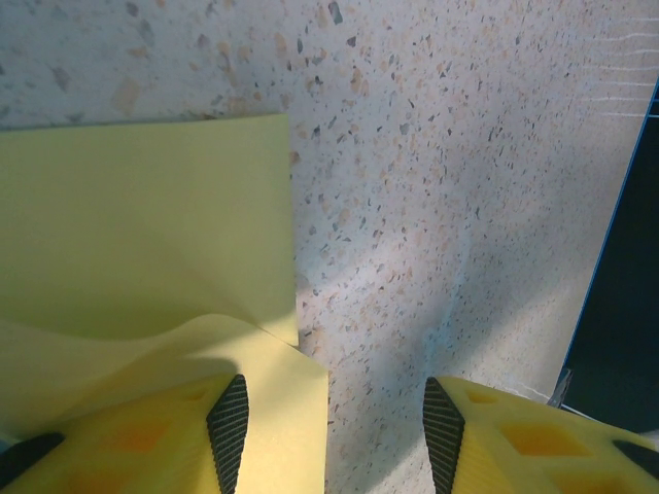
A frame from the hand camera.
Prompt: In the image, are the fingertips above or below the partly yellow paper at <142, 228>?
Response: Below.

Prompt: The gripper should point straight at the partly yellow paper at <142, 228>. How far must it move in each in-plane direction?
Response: Left: 3.3 centimeters and up: 4.5 centimeters.

